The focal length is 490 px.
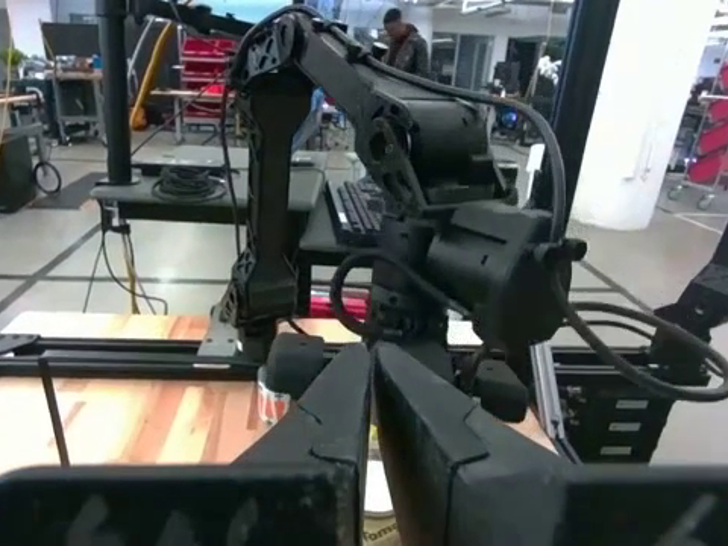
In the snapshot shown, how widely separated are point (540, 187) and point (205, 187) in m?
0.677

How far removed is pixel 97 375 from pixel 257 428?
0.244m

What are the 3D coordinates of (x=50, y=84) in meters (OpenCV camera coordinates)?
(-3.155, -1.903, 4.697)

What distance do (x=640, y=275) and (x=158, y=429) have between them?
140.04 inches

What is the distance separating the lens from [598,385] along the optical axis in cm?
71.6

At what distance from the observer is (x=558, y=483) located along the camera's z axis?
38mm

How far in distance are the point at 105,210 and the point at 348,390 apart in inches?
43.32

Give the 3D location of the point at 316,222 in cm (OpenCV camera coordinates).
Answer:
(-11.0, -11.4, 110.6)

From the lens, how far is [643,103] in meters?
3.731

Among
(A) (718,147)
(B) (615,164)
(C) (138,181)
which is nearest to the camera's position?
(C) (138,181)

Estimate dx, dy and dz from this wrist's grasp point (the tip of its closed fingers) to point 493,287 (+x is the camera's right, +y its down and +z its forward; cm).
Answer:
(6.6, -1.2, 15.6)

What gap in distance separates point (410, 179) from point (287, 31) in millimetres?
218

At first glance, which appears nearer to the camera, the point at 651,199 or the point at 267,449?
the point at 267,449

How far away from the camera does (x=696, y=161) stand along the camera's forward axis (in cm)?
509.2

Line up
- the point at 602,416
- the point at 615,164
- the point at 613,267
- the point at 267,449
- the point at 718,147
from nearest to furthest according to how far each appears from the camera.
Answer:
the point at 267,449 < the point at 602,416 < the point at 613,267 < the point at 615,164 < the point at 718,147

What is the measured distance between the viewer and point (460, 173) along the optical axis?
32.4 cm

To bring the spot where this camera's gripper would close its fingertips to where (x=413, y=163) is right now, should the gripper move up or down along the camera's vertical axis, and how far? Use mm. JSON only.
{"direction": "up", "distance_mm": 88}

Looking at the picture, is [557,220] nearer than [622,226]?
Yes

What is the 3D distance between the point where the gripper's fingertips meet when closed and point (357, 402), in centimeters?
3.5

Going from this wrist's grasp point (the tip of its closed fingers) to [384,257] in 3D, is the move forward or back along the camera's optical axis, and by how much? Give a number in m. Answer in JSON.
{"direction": "forward", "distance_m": 0.220}

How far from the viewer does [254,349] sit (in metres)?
0.660

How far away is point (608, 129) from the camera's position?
390.9 cm

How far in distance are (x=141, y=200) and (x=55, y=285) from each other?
7.286ft

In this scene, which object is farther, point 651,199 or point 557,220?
point 651,199

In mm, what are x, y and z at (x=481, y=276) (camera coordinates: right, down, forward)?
(63, 2, 273)

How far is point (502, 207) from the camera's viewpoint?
30.1 centimetres

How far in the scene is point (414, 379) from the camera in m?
0.085
